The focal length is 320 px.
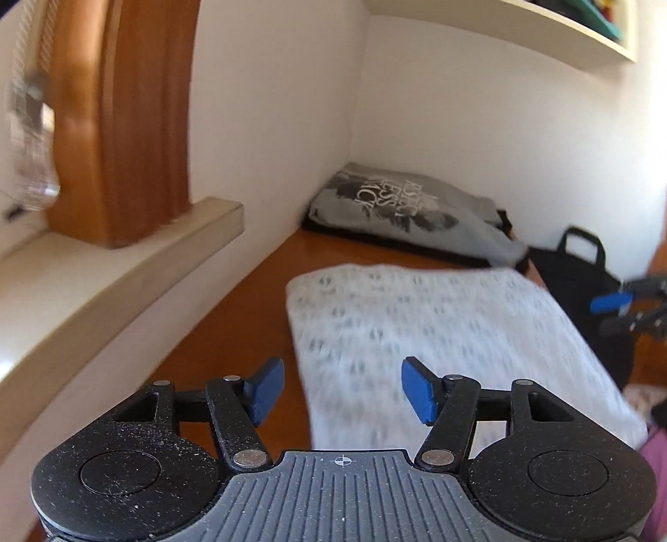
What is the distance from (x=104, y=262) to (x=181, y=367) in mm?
119

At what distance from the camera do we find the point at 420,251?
473 millimetres

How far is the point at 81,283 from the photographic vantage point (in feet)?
0.443

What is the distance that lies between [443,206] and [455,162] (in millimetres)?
224

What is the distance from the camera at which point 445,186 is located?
2.201 ft

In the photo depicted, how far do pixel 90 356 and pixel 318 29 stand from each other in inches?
18.01

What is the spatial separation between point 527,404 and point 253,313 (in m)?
0.276

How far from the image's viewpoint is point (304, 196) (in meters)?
0.505

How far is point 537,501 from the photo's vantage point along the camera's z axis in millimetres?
38

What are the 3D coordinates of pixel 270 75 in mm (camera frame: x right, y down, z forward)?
(-69, -210, 291)

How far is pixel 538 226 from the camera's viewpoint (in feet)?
2.282

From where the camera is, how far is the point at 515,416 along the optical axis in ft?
0.224

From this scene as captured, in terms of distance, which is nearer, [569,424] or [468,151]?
[569,424]

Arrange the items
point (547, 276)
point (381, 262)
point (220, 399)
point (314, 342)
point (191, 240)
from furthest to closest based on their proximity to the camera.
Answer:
1. point (547, 276)
2. point (381, 262)
3. point (314, 342)
4. point (191, 240)
5. point (220, 399)

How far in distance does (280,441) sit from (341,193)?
0.450 m

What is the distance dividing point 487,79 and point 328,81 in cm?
39.9

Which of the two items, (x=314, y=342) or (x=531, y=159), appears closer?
(x=314, y=342)

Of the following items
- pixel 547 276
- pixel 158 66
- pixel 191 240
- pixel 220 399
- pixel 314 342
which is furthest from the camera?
pixel 547 276

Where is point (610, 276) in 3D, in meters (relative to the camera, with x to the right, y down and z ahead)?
(0.737, 0.006, 0.609)

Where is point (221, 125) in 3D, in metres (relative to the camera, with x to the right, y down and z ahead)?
(-0.099, -0.128, 0.248)

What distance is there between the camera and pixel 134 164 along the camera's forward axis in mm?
164

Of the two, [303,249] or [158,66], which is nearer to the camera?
[158,66]

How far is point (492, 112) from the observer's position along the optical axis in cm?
60.6
